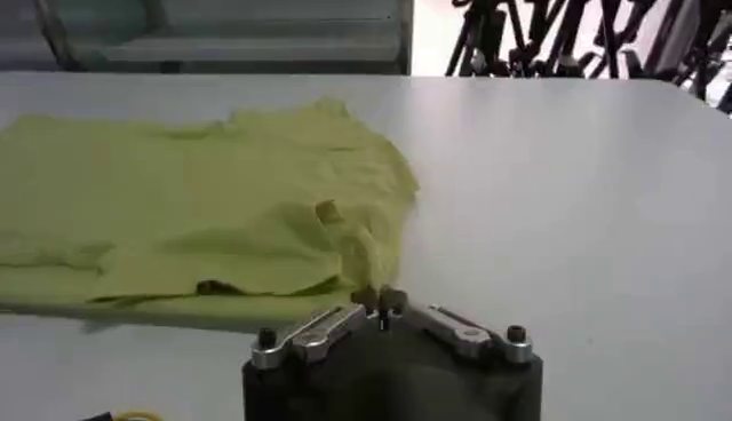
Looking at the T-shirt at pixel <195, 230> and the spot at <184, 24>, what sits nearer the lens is the T-shirt at pixel <195, 230>.
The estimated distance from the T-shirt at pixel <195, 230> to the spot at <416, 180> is 20 centimeters.
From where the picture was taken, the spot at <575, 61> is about 121 centimeters away.
